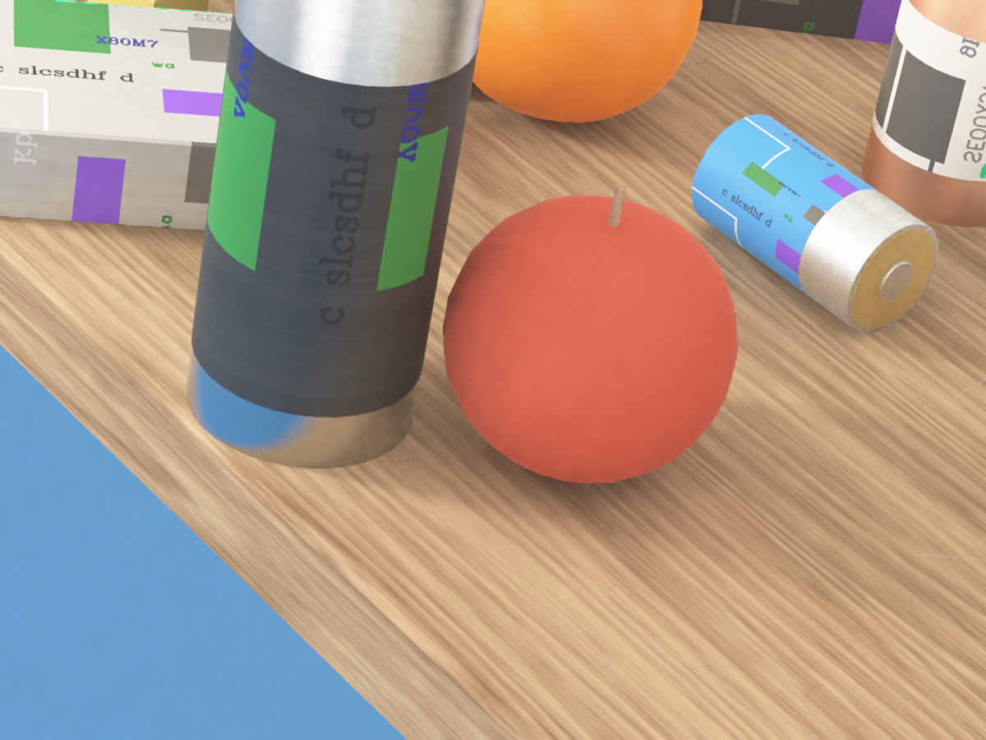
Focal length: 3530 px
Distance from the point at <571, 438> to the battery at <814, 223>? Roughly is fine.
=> 13 cm
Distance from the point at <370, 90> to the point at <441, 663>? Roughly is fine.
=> 13 cm
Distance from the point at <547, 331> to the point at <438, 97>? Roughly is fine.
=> 6 cm
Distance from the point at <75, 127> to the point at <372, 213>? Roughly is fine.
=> 13 cm
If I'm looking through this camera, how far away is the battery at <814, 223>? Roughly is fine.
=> 92 cm
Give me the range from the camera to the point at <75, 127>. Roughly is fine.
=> 90 cm
